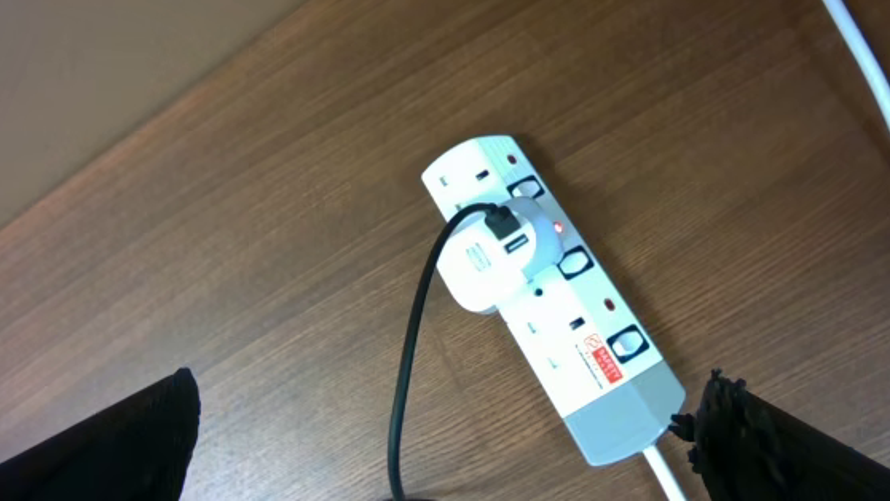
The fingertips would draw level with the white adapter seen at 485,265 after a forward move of 17 cm.
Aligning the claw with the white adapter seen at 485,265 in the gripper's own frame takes 2 cm right and 7 cm down.
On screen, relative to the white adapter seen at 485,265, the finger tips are lower.
